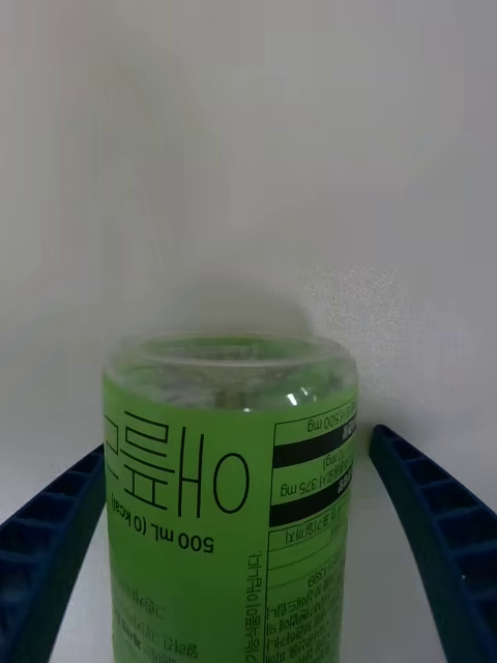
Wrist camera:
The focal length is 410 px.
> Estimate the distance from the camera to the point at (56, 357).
Approx. 14.3 cm.
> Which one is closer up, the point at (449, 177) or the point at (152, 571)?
The point at (152, 571).
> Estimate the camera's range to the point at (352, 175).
Approx. 12.6 cm.
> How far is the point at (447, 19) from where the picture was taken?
Approx. 12.0 cm.
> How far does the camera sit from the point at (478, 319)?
Approx. 12.4 cm.
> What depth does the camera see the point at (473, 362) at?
Approx. 12.5 cm.
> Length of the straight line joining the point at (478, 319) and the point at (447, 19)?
Approx. 9.0 cm.
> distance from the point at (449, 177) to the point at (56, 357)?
Approx. 14.2 cm.
